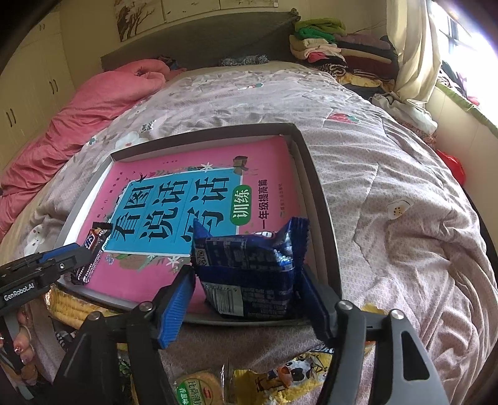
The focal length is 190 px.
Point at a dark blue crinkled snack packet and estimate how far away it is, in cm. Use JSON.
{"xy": [248, 274], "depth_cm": 9.4}
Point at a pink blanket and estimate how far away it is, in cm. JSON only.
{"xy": [113, 92], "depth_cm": 47.6}
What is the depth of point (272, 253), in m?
0.086
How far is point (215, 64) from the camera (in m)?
1.354
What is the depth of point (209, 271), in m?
0.101
